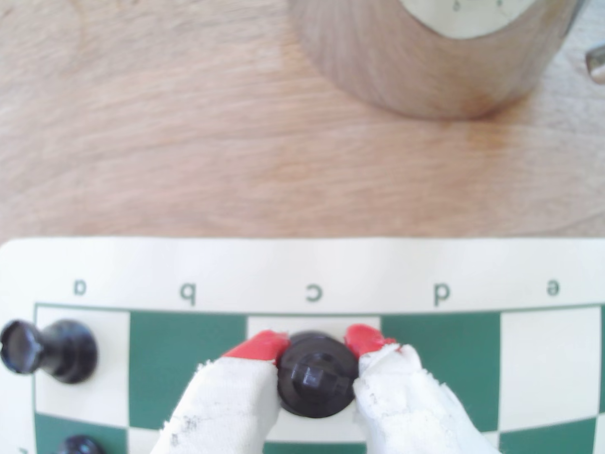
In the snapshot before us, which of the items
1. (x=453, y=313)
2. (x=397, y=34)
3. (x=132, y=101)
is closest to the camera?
(x=397, y=34)

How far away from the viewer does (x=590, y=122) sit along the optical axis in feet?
0.525

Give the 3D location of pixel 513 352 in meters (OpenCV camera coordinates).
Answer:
(0.064, 0.038, 0.142)

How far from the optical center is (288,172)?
16.1 centimetres

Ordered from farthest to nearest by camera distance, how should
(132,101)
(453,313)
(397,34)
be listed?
(132,101)
(453,313)
(397,34)

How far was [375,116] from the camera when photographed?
0.165 meters

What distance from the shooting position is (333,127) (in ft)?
0.540

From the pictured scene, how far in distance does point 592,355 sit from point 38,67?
23.6cm

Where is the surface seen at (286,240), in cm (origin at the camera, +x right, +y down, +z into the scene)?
(-0.5, 0.4, 15.5)

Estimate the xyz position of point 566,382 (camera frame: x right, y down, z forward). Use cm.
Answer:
(8.4, 4.9, 13.7)

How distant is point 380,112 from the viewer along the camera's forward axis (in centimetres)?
16.5

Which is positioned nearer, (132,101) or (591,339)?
(591,339)

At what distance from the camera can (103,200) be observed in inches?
6.43

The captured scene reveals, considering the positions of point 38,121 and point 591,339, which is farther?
point 38,121

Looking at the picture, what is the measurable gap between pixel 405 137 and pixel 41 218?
0.128 metres

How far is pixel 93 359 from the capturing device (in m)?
0.147

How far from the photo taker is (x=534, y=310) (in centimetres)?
14.4

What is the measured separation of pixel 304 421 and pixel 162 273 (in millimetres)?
62

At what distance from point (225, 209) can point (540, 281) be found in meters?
0.101

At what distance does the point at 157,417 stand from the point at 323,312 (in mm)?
60

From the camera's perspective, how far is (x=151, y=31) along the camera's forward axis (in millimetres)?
180

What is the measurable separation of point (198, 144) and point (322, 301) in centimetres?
6.5
